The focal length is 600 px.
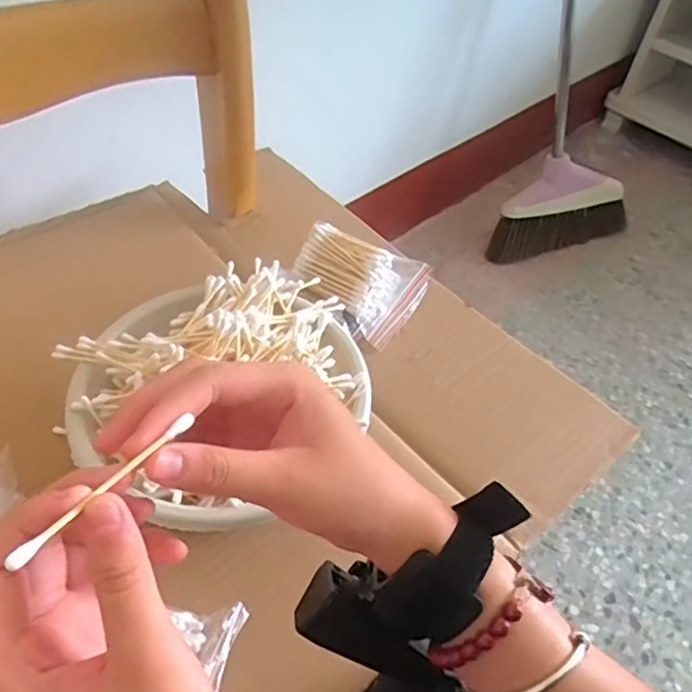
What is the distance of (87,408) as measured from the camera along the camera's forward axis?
38.1 cm

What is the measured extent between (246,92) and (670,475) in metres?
0.88

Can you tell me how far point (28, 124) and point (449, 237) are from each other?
91.4 cm

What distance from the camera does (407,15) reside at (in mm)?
1403

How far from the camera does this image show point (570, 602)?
0.82 metres

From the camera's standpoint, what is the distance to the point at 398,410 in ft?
1.58

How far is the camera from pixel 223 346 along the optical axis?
1.284 ft

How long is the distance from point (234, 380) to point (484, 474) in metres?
0.27

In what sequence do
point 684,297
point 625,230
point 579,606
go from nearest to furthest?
point 579,606
point 684,297
point 625,230

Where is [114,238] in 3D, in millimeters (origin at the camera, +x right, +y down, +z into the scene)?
(-225, -104, 585)

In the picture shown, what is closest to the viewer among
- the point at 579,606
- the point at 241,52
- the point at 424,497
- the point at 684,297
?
the point at 424,497

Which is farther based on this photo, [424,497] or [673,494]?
[673,494]

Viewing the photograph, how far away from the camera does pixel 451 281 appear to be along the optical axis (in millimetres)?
1290

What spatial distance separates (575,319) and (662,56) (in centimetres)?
85.2

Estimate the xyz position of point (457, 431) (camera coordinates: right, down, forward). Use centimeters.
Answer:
(8.7, 6.6, 46.8)

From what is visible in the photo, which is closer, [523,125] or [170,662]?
[170,662]

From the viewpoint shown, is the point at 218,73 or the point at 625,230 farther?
the point at 625,230

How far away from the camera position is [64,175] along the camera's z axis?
0.65m

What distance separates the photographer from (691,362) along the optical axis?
1.16 meters

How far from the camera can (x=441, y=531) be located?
249mm

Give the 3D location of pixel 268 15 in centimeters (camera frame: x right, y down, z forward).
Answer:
(-21.9, -93.8, 170.9)

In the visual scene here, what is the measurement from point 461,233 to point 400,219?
0.35 m

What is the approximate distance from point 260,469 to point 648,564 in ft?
2.81
